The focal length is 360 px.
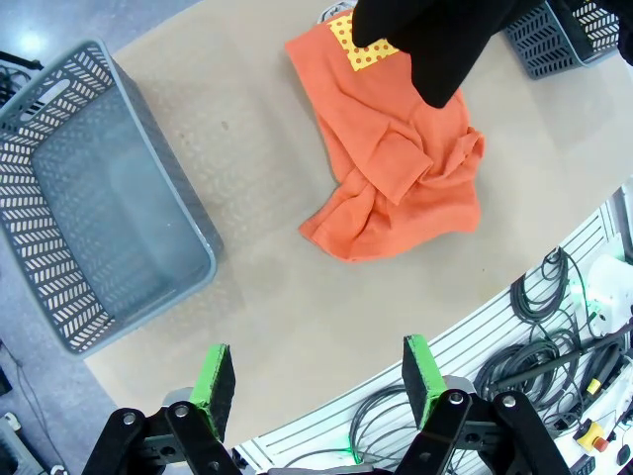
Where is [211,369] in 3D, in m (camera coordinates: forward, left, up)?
(0.113, 0.036, -0.045)

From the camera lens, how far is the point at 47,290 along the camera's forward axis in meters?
0.338

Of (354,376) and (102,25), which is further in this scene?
(102,25)

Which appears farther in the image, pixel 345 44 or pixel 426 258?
pixel 426 258

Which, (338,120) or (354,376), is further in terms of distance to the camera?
(354,376)

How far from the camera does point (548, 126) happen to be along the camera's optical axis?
19.29 inches

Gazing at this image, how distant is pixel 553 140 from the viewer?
49.4 cm

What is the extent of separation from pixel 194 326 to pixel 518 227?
50.7cm

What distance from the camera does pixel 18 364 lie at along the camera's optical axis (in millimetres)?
1247

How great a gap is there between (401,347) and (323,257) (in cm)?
17.9

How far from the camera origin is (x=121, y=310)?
0.442m

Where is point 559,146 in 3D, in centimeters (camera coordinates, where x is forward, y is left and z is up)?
(49.7, -41.5, 15.7)

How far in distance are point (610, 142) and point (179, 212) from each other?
775 mm

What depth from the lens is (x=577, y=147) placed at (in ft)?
1.646

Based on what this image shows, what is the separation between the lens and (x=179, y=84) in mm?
423

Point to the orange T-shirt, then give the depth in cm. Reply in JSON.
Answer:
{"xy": [397, 168], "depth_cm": 39.9}

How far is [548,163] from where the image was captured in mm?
497

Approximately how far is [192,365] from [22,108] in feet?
1.357
